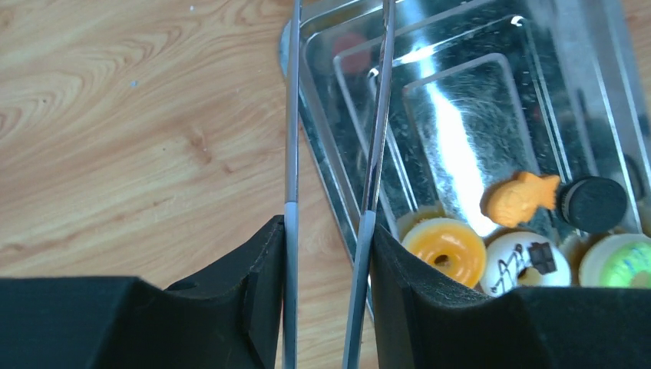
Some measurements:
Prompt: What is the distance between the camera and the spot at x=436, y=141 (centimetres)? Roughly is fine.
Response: 28 centimeters

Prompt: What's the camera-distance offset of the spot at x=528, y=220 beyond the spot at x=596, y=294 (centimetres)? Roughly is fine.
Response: 25 centimeters

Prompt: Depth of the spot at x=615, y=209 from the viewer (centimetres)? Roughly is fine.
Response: 26 centimeters

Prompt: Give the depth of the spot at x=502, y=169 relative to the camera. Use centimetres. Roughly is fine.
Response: 28 centimeters

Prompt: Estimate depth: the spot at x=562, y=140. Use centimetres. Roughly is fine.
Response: 27 centimeters

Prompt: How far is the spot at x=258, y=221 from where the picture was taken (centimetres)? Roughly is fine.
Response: 30 centimeters

